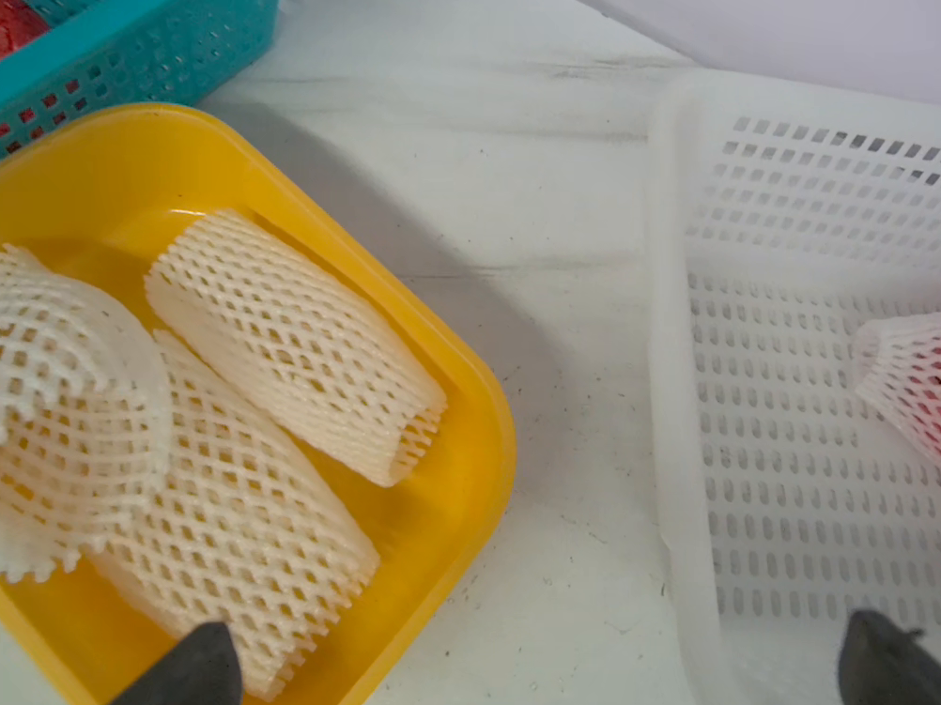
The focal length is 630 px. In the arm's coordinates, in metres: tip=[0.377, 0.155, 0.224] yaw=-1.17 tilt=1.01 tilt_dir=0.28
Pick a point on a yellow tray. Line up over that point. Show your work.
Yellow tray: pixel (96, 196)
Going straight down, the gripper lands at: (446, 674)
Gap right in the image ≈ -0.182 m
Gap up in the image ≈ 0.179 m
Image right, in the arm's axes = (cos(yaw), sin(yaw)) = (cos(-1.17), sin(-1.17)) = (0.390, -0.921)
Image up, in the arm's axes = (-sin(yaw), cos(yaw)) = (0.921, 0.390)
Move = gap right × image right + gap up × image up = -0.182 × (0.390, -0.921) + 0.179 × (0.921, 0.390) = (0.094, 0.237) m
Goal = tip + move = (0.377, 0.155) + (0.094, 0.237) = (0.471, 0.392) m
Distance to move = √(0.094² + 0.237²) = 0.255 m
Lined up before the move (within 0.02 m)? 0.255 ≥ 0.02, so no
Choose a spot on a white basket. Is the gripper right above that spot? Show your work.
White basket: pixel (835, 207)
Going straight down, the gripper lands at: (446, 674)
Gap right in the image ≈ 0.197 m
Gap up in the image ≈ 0.217 m
Image right, in the arm's axes = (cos(yaw), sin(yaw)) = (cos(-1.17), sin(-1.17)) = (0.390, -0.921)
Image up, in the arm's axes = (-sin(yaw), cos(yaw)) = (0.921, 0.390)
Move = gap right × image right + gap up × image up = 0.197 × (0.390, -0.921) + 0.217 × (0.921, 0.390) = (0.277, -0.097) m
Goal = tip + move = (0.377, 0.155) + (0.277, -0.097) = (0.654, 0.058) m
Distance to move = √(0.277² + (-0.097)²) = 0.293 m
Lined up (within 0.02 m)? 0.293 ≥ 0.02, so no
